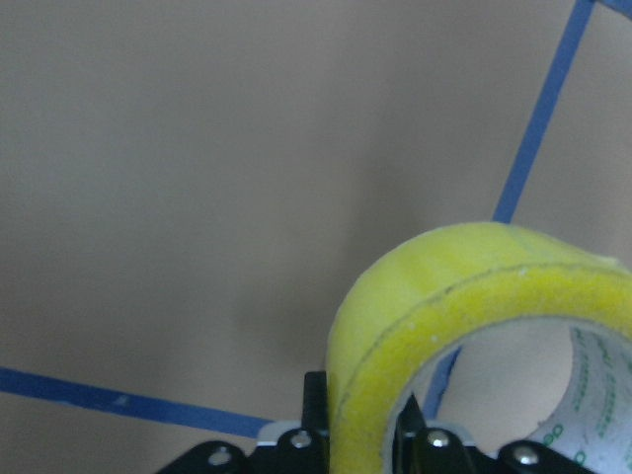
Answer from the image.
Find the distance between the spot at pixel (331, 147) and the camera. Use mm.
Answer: 196 millimeters
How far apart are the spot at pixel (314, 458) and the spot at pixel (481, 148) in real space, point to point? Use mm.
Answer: 160 millimeters
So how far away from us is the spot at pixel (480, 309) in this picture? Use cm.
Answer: 11.1 centimeters
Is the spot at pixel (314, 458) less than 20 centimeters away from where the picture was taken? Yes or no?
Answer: Yes
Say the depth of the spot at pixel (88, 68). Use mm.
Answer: 170 millimeters
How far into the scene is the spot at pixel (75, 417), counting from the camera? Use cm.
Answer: 19.3 centimeters
